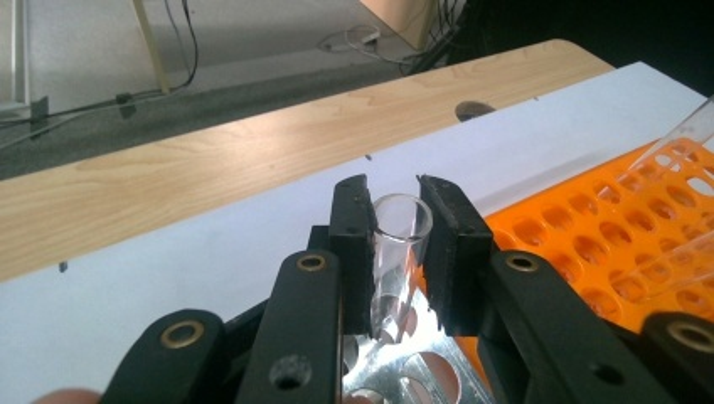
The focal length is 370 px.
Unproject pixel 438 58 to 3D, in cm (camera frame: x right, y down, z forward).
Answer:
(31.2, -54.8, 138.8)

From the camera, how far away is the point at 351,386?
9.2 centimetres

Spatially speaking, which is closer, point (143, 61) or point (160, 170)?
point (160, 170)

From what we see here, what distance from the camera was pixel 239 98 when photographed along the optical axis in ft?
4.564

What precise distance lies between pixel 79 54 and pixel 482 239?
193.5 cm

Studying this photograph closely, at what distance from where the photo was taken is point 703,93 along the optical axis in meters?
0.862

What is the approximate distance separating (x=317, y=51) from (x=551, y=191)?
1646 mm

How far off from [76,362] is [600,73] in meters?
0.568

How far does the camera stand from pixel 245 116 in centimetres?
132.9

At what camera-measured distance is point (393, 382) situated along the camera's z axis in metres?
0.097

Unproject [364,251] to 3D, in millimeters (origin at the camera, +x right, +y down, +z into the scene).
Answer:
(2, 11, 79)

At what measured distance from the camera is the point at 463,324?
3.36 inches

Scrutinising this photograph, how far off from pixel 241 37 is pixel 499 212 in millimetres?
1781

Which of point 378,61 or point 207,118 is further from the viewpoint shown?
point 378,61

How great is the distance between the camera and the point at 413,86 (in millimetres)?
387

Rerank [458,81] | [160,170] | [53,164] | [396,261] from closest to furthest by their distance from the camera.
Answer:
[396,261]
[160,170]
[458,81]
[53,164]

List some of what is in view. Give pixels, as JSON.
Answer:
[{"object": "clear glass test tube", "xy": [396, 251]}]

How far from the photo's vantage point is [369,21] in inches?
76.21
